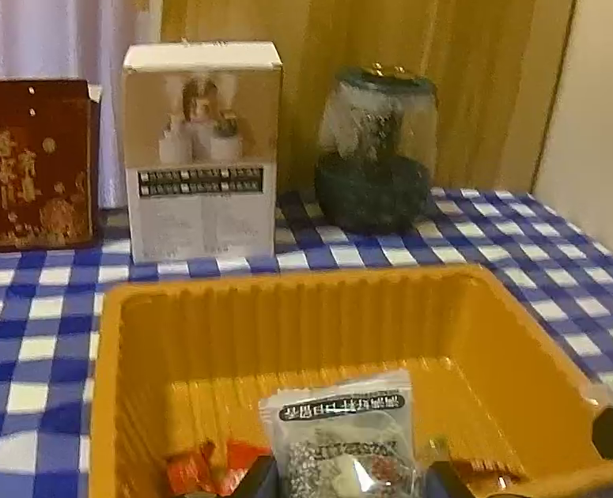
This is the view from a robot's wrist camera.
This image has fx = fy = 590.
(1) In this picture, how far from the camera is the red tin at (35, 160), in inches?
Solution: roughly 20 inches
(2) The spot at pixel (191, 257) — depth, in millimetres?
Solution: roughly 549 millimetres
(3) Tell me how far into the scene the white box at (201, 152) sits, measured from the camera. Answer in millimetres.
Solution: roughly 504 millimetres
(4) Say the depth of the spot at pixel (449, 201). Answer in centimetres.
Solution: roughly 74 centimetres
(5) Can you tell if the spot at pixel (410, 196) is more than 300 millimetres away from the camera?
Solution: yes
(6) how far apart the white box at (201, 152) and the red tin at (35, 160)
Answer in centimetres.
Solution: roughly 16 centimetres
